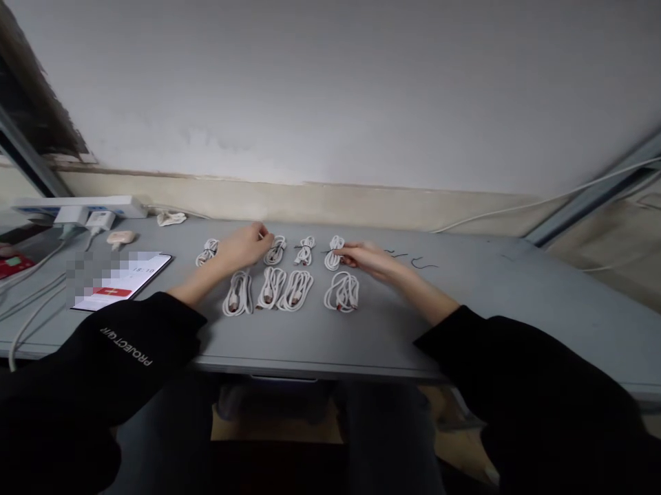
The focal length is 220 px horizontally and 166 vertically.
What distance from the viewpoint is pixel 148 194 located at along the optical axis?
41.9 cm

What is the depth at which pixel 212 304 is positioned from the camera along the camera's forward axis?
0.877ft

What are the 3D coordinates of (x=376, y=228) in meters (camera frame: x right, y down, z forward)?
(0.113, -0.065, 0.613)

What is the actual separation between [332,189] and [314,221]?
11.4 cm

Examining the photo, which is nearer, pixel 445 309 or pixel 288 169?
pixel 445 309

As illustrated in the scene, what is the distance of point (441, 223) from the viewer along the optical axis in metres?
0.621

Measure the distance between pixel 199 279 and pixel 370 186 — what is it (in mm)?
429

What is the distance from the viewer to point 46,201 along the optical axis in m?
0.331

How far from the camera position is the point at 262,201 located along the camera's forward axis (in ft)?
1.603

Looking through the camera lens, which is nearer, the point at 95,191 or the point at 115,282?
the point at 115,282

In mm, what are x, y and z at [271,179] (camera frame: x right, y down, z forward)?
(-129, -196, 454)

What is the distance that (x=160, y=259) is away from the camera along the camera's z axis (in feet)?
1.036

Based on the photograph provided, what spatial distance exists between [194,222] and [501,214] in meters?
0.724

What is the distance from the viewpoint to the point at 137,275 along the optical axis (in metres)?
0.277

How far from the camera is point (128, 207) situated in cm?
38.5

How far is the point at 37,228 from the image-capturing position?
1.148ft

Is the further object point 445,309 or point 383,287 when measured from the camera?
point 383,287

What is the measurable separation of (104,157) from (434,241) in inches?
30.46

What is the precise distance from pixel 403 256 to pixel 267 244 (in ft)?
0.929

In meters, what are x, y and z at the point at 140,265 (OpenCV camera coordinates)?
(-0.306, 0.038, 0.290)

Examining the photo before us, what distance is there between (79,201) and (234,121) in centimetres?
39.5
